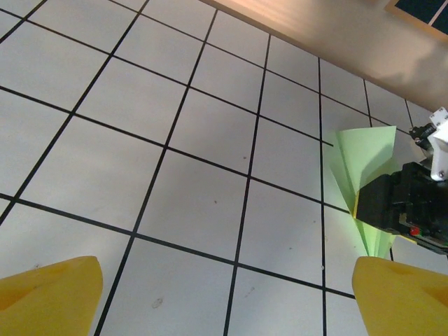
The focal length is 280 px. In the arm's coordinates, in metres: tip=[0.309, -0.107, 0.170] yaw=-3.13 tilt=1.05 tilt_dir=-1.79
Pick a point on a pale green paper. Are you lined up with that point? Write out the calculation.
Pale green paper: pixel (355, 153)
Spot straight below the gripper: (151, 309)
Gap right in the picture ≈ 0.238 m
Gap up in the picture ≈ 0.190 m
Picture right, in the arm's axes = (cos(yaw), sin(yaw)) = (cos(-3.13), sin(-3.13)) = (-1.000, -0.012)
Picture up, in the arm's axes = (-sin(yaw), cos(yaw)) = (0.012, -1.000)
Move = gap right × picture right + gap up × picture up = 0.238 × (-1.000, -0.012) + 0.190 × (0.012, -1.000) = (-0.236, -0.193) m
Goal = tip + move = (0.309, -0.107) + (-0.236, -0.193) = (0.073, -0.300) m
Distance to move = √((-0.236)² + (-0.193)²) = 0.305 m
Lined up (within 0.02 m)? 0.305 ≥ 0.02, so no
